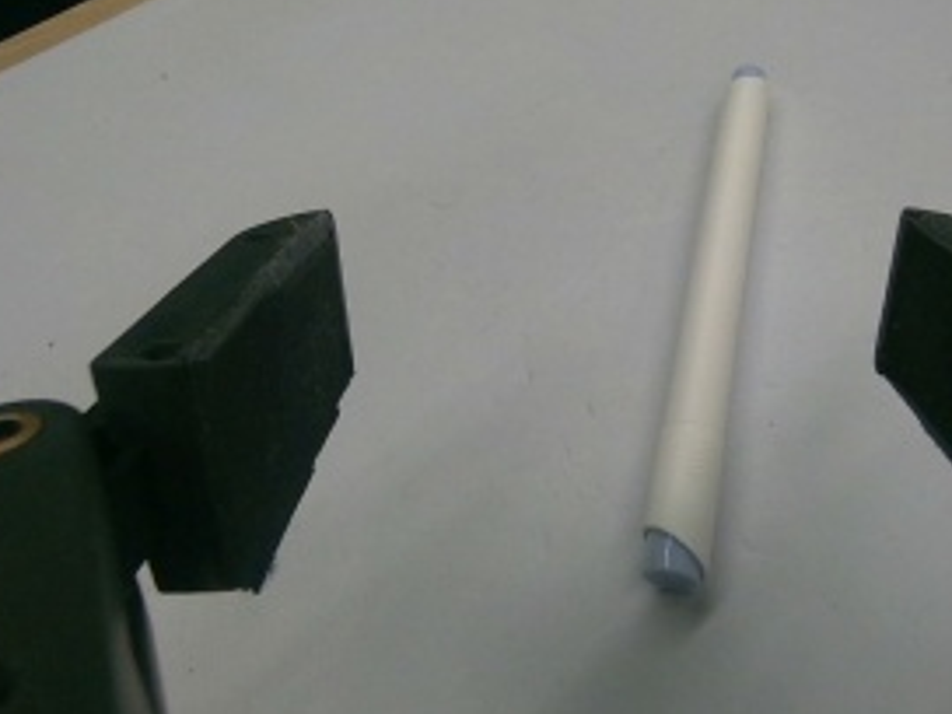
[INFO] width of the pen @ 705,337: 1.2 cm
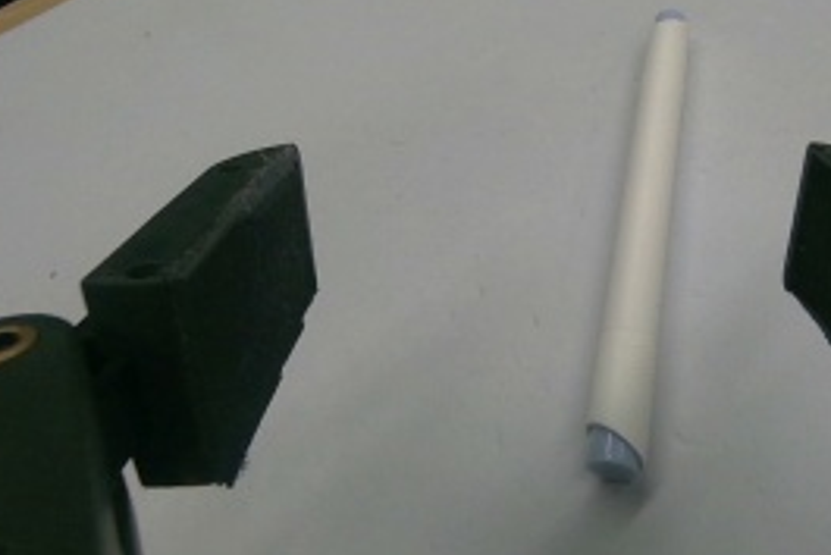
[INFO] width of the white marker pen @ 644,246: 1.2 cm
